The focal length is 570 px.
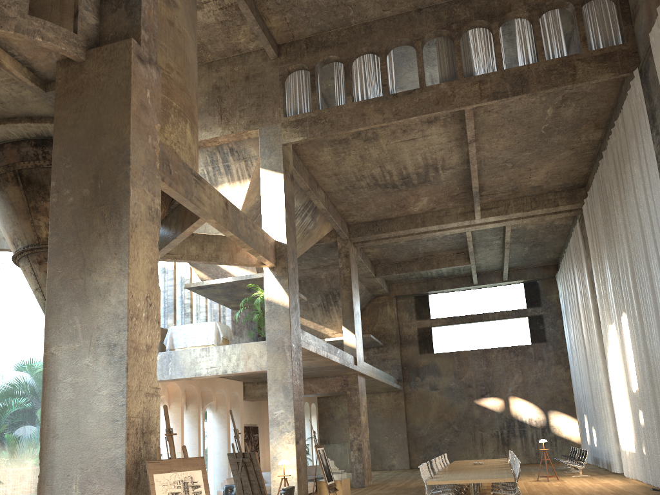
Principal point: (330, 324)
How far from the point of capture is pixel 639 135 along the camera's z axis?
11906 mm

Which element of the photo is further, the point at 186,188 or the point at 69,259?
the point at 186,188

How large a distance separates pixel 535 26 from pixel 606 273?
7.28 metres

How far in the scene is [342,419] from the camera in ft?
95.2

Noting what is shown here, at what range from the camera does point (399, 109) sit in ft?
43.2

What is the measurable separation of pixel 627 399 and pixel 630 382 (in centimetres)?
83

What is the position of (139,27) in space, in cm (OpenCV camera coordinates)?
(-236, -367, 701)

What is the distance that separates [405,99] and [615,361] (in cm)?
956

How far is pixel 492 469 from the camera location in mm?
12987

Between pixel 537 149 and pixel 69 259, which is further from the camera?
pixel 537 149

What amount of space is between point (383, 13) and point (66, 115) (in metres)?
9.46

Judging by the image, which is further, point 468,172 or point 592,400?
point 592,400

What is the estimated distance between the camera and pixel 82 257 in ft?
21.0

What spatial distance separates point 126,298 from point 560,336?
24.8 m

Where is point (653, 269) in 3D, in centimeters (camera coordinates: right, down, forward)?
(687, -117, 1204)

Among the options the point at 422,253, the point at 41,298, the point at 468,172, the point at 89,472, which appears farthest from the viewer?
the point at 422,253

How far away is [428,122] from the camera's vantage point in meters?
14.3

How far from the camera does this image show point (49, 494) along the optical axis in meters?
5.97

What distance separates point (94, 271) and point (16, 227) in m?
3.70

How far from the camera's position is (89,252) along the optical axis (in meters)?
6.38

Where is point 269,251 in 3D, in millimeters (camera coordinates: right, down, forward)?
(-1391, -1654, 12938)

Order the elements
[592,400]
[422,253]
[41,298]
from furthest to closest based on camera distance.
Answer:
1. [422,253]
2. [592,400]
3. [41,298]

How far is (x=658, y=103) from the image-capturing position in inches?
434
